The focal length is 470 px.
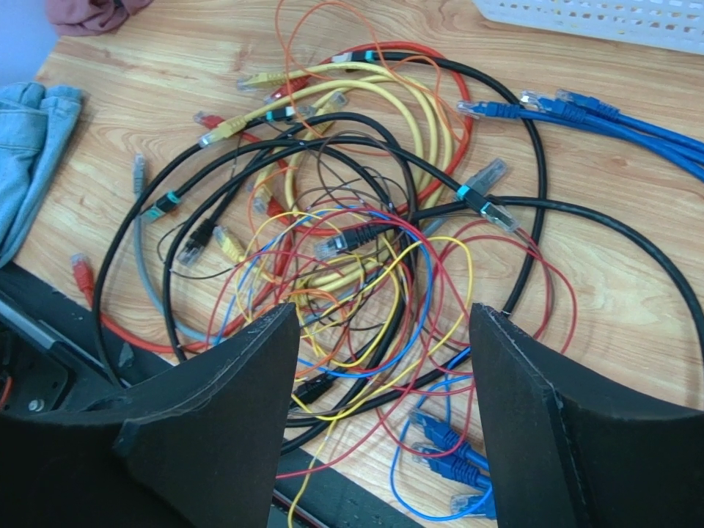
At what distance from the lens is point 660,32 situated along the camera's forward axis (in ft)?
0.937

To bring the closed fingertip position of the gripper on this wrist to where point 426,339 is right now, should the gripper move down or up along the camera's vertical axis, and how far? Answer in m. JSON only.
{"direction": "down", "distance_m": 0.033}

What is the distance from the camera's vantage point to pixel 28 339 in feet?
1.503

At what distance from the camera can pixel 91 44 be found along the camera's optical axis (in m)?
0.602

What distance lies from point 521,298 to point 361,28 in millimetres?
287

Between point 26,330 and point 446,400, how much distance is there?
16.20 inches

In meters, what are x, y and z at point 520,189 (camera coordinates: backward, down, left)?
(-0.319, -0.051, -0.117)

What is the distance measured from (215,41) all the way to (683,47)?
42.9 cm

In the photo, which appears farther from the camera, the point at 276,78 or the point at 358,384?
the point at 276,78

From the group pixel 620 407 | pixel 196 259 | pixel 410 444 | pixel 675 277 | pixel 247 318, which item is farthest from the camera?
pixel 196 259

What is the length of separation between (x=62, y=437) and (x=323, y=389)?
11.29 inches

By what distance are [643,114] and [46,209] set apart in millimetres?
572

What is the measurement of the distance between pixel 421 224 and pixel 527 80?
0.136m

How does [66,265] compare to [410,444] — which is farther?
[66,265]

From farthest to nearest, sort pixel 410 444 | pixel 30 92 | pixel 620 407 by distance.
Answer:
pixel 30 92, pixel 410 444, pixel 620 407

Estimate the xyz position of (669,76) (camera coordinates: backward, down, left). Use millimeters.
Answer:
(-301, -126, -214)

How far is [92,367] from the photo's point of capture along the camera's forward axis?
42.5cm

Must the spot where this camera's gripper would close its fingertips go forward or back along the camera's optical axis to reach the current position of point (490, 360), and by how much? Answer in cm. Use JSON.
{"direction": "back", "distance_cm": 3.5}

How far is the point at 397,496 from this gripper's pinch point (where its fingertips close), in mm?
178

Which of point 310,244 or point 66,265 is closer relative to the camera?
point 310,244

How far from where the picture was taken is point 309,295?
0.350m

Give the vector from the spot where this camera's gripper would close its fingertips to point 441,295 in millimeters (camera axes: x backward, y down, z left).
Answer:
(-154, 4, -49)

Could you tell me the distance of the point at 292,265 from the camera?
368 mm

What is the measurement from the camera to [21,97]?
22.55 inches

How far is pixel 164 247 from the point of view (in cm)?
43.7

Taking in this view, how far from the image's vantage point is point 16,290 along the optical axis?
50.8 centimetres

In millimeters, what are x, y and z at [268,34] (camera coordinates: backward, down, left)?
(-477, -230, 83)
